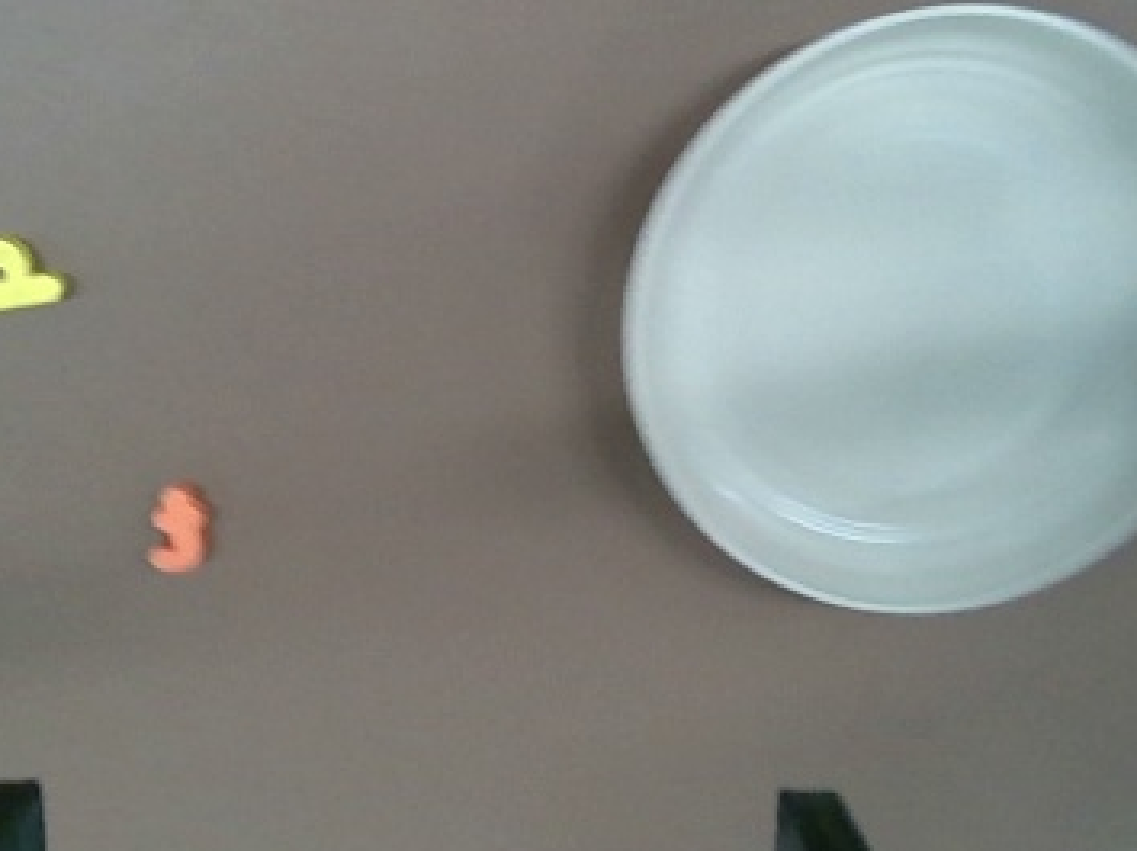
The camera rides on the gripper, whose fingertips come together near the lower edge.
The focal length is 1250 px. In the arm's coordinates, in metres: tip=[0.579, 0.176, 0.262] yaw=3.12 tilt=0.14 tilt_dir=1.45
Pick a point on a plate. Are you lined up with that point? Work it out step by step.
Plate: at (939, 303)
Spot straight below the gripper: (471, 348)
Error right in the image ≈ 0.155 m
Error up in the image ≈ 0.014 m
Image right, in the arm's axes = (cos(yaw), sin(yaw)) = (cos(3.12), sin(3.12)) = (-1.000, 0.022)
Image up, in the arm's axes = (-sin(yaw), cos(yaw)) = (-0.022, -1.000)
Move = error right * image right + error up * image up = 0.155 * (-1.000, 0.022) + 0.014 * (-0.022, -1.000) = (-0.155, -0.011) m
Goal = tip + move = (0.579, 0.176) + (-0.155, -0.011) = (0.424, 0.165) m
Distance to move = sqrt((-0.155)^2 + (-0.011)^2) = 0.155 m
Lined up (within 0.02 m)? 0.155 >= 0.02, so no
